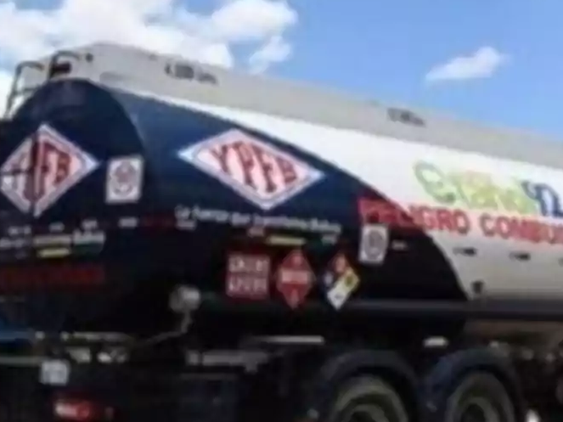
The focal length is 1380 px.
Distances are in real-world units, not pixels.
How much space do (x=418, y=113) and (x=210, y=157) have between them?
2980mm

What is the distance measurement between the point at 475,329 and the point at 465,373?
2.62ft

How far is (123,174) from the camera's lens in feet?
31.9

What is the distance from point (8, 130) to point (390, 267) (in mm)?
3219

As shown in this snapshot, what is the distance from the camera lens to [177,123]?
9.93 m

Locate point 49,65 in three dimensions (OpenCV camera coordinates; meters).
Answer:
(-1.79, -1.12, 10.64)

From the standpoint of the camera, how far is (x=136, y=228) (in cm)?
959

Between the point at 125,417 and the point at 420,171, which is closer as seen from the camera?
the point at 125,417

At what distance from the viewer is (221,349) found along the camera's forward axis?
401 inches

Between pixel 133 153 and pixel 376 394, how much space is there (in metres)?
2.71

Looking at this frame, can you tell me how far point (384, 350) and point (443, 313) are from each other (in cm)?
93

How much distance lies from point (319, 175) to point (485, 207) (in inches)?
80.1

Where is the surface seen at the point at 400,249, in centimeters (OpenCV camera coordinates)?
(95, 31, 1101)

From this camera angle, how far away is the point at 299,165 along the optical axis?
34.3ft

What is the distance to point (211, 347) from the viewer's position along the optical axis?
10164 mm

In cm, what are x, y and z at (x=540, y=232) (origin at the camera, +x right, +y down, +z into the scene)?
(233, 19, 1247)

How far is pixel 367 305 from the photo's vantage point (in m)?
10.9

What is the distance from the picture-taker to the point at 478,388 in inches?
458

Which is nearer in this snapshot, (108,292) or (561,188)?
(108,292)

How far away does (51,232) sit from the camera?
33.9 ft
